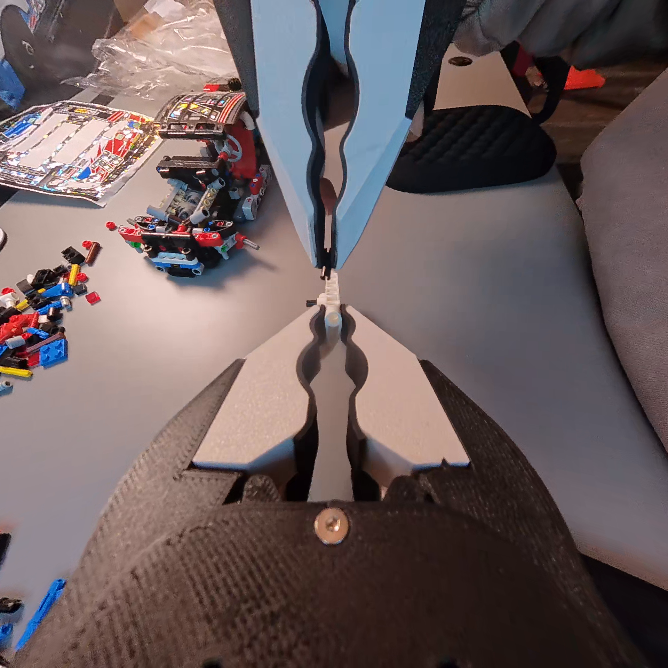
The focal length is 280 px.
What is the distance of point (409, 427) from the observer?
0.073m

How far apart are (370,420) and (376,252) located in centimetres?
19.6

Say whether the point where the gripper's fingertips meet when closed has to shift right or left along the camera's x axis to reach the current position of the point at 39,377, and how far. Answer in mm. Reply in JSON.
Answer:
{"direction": "left", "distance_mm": 208}

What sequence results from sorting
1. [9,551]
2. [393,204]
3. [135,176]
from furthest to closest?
[135,176] → [393,204] → [9,551]

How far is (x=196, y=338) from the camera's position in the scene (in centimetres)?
20.9

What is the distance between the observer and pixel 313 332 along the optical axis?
0.111 meters

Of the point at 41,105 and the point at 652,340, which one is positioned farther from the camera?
the point at 41,105

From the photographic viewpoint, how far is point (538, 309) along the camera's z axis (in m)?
0.208

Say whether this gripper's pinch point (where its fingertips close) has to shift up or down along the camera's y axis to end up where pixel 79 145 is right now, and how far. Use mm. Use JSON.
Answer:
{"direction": "up", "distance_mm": 205}

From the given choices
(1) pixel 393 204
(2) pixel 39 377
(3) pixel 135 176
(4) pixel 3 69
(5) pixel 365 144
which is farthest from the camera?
(4) pixel 3 69

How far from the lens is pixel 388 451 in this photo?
0.067m

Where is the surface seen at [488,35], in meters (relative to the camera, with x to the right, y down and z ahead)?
(0.099, -0.191, 0.180)

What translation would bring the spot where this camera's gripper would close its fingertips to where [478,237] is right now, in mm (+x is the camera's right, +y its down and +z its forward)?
(128, -70, 95)

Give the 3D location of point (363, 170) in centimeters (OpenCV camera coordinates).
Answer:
(1.2, -6.6, 11.3)

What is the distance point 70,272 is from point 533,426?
1.213 feet

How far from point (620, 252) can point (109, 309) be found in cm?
38.0

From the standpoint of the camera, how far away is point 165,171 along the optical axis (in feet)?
0.755

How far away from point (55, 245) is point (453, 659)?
0.383 m

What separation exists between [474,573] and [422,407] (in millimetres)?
38

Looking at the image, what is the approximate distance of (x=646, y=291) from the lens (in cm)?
17.5

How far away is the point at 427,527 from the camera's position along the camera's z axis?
5.0 cm

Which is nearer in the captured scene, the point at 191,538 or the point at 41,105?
the point at 191,538

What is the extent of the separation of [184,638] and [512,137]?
0.402 metres

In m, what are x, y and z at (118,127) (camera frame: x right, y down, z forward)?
(-0.267, -0.256, 0.347)

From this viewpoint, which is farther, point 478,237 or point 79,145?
point 79,145

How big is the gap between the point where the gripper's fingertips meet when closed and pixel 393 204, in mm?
176

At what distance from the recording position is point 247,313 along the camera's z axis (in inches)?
8.58
